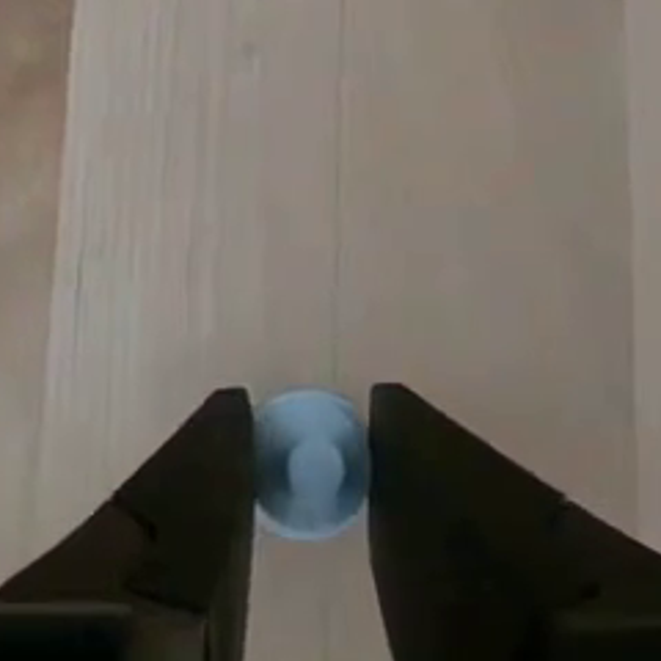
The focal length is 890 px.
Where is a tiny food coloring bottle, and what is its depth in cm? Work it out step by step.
Pixel: (307, 458)
Edges: (310, 389), (316, 537)
Apparent size = √((316 - 310)² + (537 - 389)²) = 148 px
Real size ≈ 1.6 cm
Depth = focal length · real size / apparent size = 890 · 1.6 / 148 = 9.6 cm
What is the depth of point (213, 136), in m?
0.15
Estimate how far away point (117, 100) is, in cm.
15.2
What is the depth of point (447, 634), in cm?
7.4
